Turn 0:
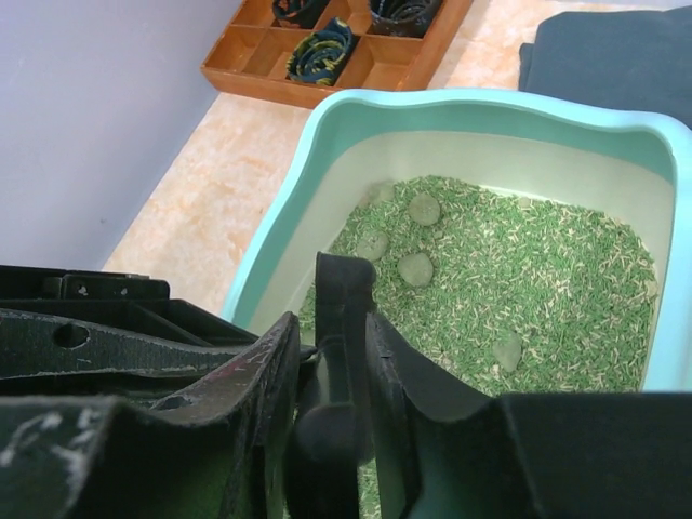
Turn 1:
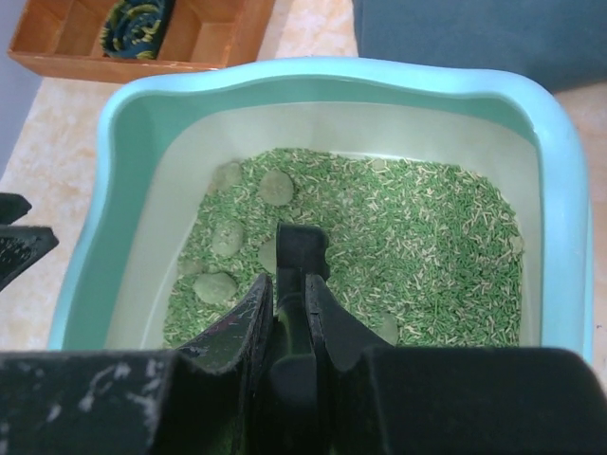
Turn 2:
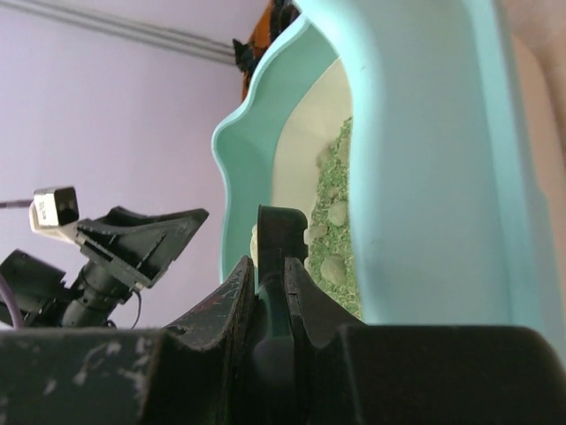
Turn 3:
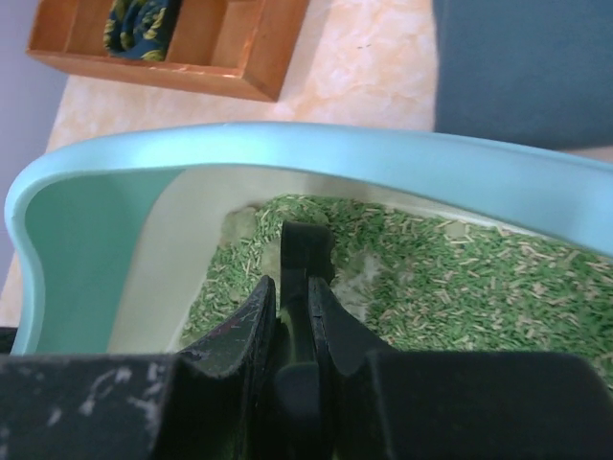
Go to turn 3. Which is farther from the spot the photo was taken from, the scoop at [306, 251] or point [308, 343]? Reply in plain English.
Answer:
Of the scoop at [306, 251] and point [308, 343], the one sitting further away is the scoop at [306, 251].
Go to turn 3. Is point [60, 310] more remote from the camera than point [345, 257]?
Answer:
nope
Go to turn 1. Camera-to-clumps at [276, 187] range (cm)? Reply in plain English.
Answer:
The camera is separated from the clumps at [276, 187] by 34.7 cm.
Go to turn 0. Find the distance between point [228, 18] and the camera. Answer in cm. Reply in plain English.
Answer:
In camera coordinates, point [228, 18] has a depth of 70.8 cm.
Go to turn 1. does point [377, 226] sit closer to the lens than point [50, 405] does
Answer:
nope
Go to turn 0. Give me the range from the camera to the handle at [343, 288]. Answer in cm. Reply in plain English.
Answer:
Judging by eye, the handle at [343, 288] is 17.7 cm from the camera.
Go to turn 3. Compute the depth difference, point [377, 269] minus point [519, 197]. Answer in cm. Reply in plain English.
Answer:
The difference in camera distance, point [377, 269] minus point [519, 197], is 16.9 cm.
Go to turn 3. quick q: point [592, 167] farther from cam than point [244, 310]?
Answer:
nope
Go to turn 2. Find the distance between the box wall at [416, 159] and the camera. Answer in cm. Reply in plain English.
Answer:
The depth of the box wall at [416, 159] is 16.0 cm.
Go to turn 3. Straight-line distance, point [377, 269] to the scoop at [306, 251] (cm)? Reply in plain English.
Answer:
A straight line from point [377, 269] to the scoop at [306, 251] would be 8.5 cm long.
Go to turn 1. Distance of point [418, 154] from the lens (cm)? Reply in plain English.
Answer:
The estimated depth of point [418, 154] from the camera is 31.8 cm.
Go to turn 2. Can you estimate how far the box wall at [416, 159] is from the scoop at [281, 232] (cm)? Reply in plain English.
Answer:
The vector from the scoop at [281, 232] to the box wall at [416, 159] has a length of 7.5 cm.
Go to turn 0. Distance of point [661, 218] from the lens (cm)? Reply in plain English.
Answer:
Along the camera's viewing axis, point [661, 218] is 32.3 cm out.
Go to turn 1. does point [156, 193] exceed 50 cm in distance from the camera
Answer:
nope
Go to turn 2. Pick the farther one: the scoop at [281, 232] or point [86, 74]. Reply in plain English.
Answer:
Given the scoop at [281, 232] and point [86, 74], the farther one from the lens is point [86, 74].
